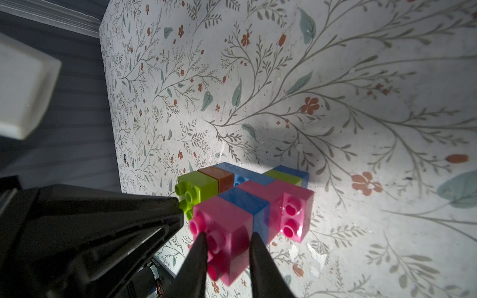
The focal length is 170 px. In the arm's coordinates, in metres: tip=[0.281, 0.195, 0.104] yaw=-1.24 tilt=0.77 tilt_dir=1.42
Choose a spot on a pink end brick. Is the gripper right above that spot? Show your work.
Pink end brick: pixel (221, 214)
Where the gripper would land: (232, 241)
Gap right in the picture ≈ -0.006 m
Gap up in the picture ≈ 0.015 m
Picture right, in the arm's axes = (cos(yaw), sin(yaw)) = (cos(-1.24), sin(-1.24)) = (0.325, -0.946)
Picture up, in the arm's axes = (-sin(yaw), cos(yaw)) = (0.946, 0.325)
Move = gap right × picture right + gap up × picture up = -0.006 × (0.325, -0.946) + 0.015 × (0.946, 0.325) = (0.012, 0.011) m
Target = tip + move = (0.281, 0.195) + (0.012, 0.011) = (0.293, 0.206) m
Distance to move = √(0.012² + 0.011²) = 0.016 m
Lined up (within 0.02 m)? 0.016 < 0.02, so yes
